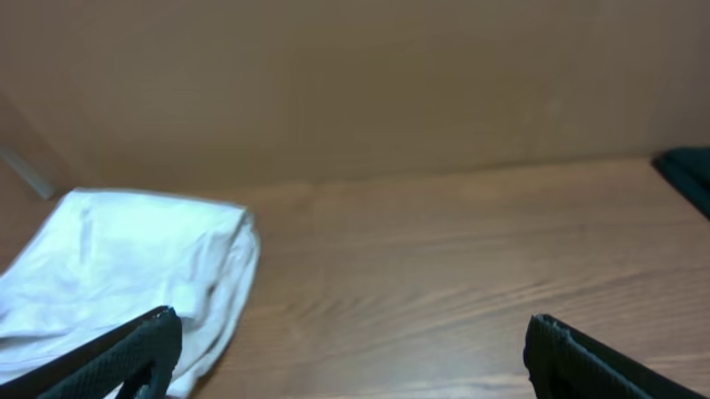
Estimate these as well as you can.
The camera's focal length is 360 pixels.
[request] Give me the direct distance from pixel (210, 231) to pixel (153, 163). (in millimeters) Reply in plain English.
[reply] Measured point to point, pixel (210, 231) and pixel (153, 163) are 218 mm apart.
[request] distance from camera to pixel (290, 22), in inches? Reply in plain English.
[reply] Along the camera's viewing axis, pixel (290, 22) is 18.1 in out.
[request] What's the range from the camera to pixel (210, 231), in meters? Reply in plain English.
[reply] Seen from the camera, pixel (210, 231) lies at a depth of 0.484 m.
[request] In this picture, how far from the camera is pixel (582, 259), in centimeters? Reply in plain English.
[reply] Pixel (582, 259) has a depth from the camera of 54.5 cm.
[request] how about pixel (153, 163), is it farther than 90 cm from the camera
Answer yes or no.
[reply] No.
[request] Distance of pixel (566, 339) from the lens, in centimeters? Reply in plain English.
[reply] Pixel (566, 339) sits 7.8 cm from the camera.
